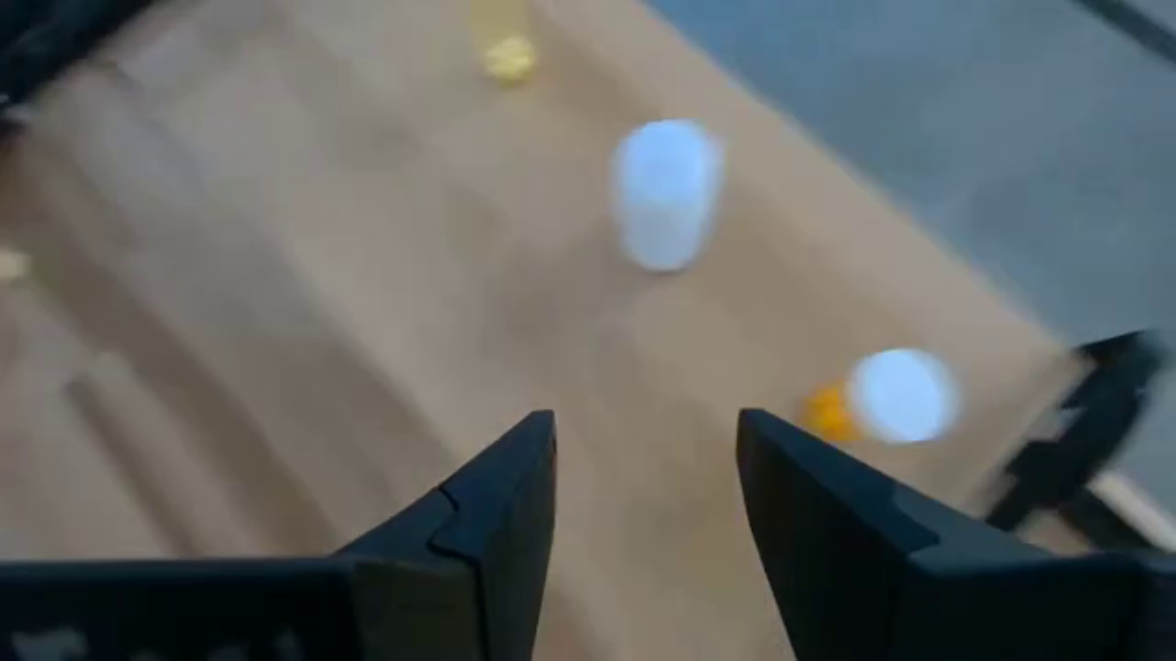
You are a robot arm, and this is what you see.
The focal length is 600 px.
Q: The white bottle seen at (667, 158) and the yellow bottle seen at (500, 26): which of them is farther from the lens?
1) the yellow bottle 2) the white bottle
A: 1)
Q: How wide do my fingers need to spread to hold the white bottle seen at (667, 158)?
1) 0.034 meters 2) 0.008 meters 3) 0.017 meters
A: 1)
Q: dist the yellow bottle seen at (500, 26) to the white bottle seen at (667, 158)?
1) 0.034 meters 2) 0.199 meters 3) 0.061 meters 4) 0.110 meters
A: 4)
